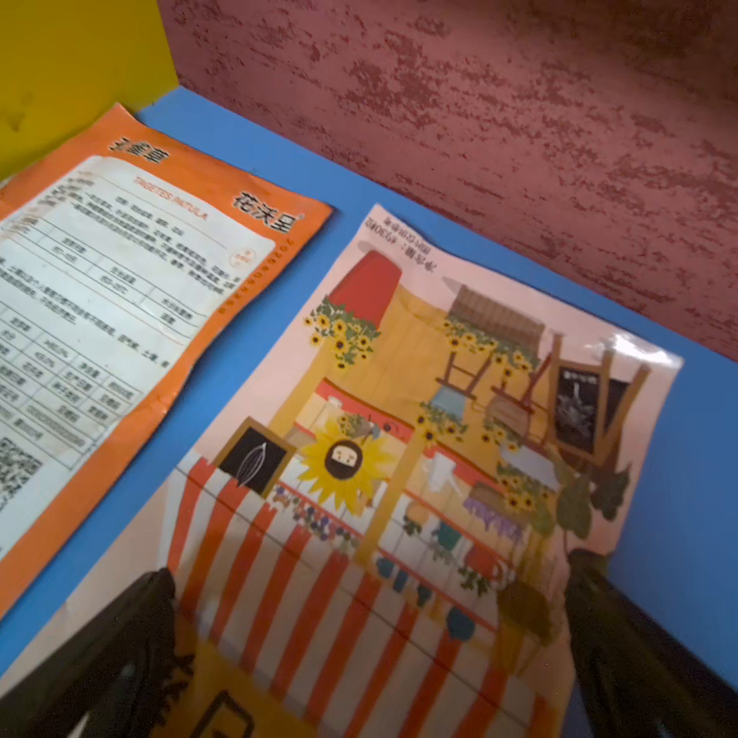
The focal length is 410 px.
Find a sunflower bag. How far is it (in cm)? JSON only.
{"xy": [422, 452], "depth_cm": 11.8}
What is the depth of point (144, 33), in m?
0.18
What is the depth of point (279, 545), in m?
0.10
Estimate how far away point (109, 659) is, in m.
0.07
